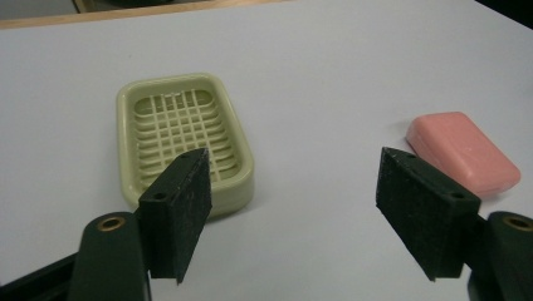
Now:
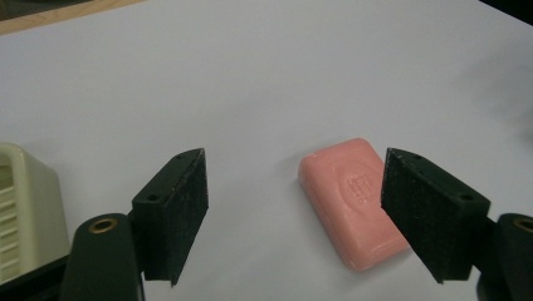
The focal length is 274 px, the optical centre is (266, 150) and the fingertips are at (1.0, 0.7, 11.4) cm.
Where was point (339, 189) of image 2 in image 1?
[449, 140]
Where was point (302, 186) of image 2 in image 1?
[408, 141]
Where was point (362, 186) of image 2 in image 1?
[466, 140]
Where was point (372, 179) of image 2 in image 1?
[473, 137]
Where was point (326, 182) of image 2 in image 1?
[437, 135]
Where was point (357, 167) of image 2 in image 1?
[459, 128]
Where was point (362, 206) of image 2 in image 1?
[468, 151]
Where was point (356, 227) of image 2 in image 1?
[467, 164]
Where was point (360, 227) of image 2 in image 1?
[469, 164]
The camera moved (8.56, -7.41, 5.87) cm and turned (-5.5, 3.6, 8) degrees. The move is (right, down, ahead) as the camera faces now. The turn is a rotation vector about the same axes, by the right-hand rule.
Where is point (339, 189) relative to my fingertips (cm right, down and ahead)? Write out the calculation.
In image 1: (449, 140)
Lens distortion: small
Corrected for the turn = (449, 140) rotated by (5.5, -3.6, -8) degrees = (422, 91)
Disparity in y = 91 - 189 = -98 px
Pixels from centre = 91 - 150 = -59 px
Depth = (focal length * move down - pixels from centre * move ahead) / disparity = (274 * (-7.41) - (-59) * 5.87) / (-98) = (-2030.34 - (-346.33)) / (-98) = -1684.01 / (-98) = 17.2 cm
Right of the camera = (x - centre x) * depth / focal length = (339 - 266) * 17.2 / 274 = 4.6 cm
Down from the camera = (y - centre y) * depth / focal length = (189 - 150) * 17.2 / 274 = 2.4 cm
From the fingertips = (right, down, depth) - fingertips = (4.6, 2.4, 17.2) - (1.0, 0.7, 11.4) = (3.6, 1.7, 5.8) cm
Would the fingertips close on that exact spot? no
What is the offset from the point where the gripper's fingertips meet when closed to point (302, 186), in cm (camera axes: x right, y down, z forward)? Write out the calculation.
In image 1: (408, 141)
Lens distortion: small
Corrected for the turn = (408, 141) rotated by (5.5, -3.6, -8) degrees = (384, 97)
Disparity in y = 97 - 186 = -89 px
Pixels from centre = 97 - 150 = -53 px
Depth = (focal length * move down - pixels from centre * move ahead) / disparity = (274 * (-7.41) - (-53) * 5.87) / (-89) = (-2030.34 - (-311.11)) / (-89) = -1719.23 / (-89) = 19.3 cm
Right of the camera = (x - centre x) * depth / focal length = (302 - 266) * 19.3 / 274 = 2.5 cm
Down from the camera = (y - centre y) * depth / focal length = (186 - 150) * 19.3 / 274 = 2.5 cm
From the fingertips = (right, down, depth) - fingertips = (2.5, 2.5, 19.3) - (1.0, 0.7, 11.4) = (1.5, 1.8, 7.9) cm
Would the fingertips close on that exact spot? no
